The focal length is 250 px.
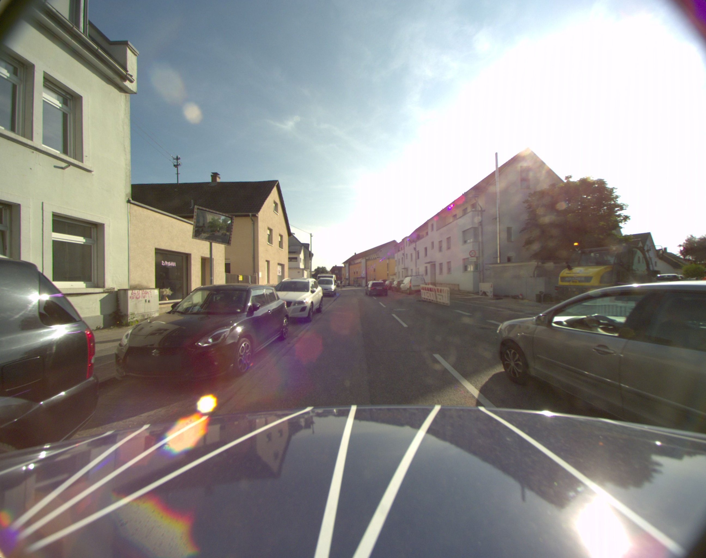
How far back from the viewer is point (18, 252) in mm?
5334

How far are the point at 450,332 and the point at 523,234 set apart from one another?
19.4 m

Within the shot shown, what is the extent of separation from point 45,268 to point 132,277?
221 centimetres

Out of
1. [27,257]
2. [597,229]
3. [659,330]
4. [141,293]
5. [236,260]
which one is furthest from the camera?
[597,229]

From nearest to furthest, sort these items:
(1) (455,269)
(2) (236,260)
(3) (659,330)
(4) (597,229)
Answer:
(3) (659,330) → (2) (236,260) → (4) (597,229) → (1) (455,269)

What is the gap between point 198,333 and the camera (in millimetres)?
3804

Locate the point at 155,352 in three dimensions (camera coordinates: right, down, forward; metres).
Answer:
(-2.68, 0.96, 3.34)

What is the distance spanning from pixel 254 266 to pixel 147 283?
30.6ft

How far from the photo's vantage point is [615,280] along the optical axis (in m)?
8.79

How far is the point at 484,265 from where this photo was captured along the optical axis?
22750 millimetres

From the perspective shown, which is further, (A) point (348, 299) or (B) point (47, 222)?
(A) point (348, 299)

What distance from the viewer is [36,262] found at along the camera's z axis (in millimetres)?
5637

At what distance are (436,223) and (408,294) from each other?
12331 millimetres

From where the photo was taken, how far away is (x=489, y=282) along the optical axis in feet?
65.6

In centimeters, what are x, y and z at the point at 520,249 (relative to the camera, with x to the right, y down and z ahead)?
(1540, -302, 2295)

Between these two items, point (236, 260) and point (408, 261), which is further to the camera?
point (408, 261)

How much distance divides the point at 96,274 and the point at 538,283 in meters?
19.5

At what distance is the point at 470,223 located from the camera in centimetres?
2341

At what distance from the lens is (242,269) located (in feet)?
58.6

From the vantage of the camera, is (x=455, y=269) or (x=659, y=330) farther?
(x=455, y=269)

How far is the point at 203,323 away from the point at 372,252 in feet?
243

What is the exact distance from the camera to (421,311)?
512 inches

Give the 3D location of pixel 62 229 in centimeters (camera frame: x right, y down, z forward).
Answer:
(-864, -154, 734)
